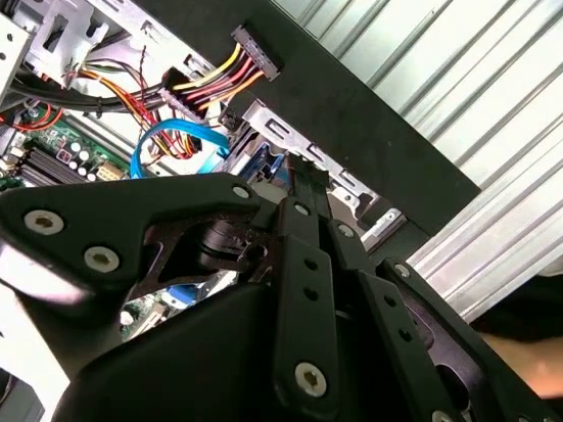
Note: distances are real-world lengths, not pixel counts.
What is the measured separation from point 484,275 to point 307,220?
41.5 cm

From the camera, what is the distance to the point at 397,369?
7.5 centimetres

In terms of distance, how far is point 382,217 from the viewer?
225 mm

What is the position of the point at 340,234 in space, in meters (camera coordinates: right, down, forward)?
(0.019, 0.007, 0.130)

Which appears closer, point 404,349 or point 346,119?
point 404,349

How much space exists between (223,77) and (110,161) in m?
0.228

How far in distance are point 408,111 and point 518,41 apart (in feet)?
0.347

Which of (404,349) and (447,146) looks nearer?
(404,349)

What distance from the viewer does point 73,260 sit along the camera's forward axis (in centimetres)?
6.6

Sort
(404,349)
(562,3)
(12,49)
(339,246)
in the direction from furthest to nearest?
(562,3) → (12,49) → (339,246) → (404,349)

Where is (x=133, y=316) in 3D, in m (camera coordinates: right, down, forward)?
(-0.167, 0.119, 0.453)

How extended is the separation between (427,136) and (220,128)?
0.644 feet

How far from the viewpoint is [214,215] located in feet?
0.336

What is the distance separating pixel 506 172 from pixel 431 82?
0.411 feet

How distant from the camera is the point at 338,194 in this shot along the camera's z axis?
0.229m

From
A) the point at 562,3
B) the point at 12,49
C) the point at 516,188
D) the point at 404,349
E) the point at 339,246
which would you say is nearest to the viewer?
the point at 404,349

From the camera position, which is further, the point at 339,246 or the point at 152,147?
the point at 152,147

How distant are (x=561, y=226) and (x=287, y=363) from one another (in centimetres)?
47.2

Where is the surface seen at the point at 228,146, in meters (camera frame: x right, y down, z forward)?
(-0.037, -0.045, 0.281)

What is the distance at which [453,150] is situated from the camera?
0.391 metres

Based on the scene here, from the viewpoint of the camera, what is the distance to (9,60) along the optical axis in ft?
0.607

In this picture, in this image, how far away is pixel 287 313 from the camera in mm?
74

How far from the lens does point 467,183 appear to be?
0.211 metres
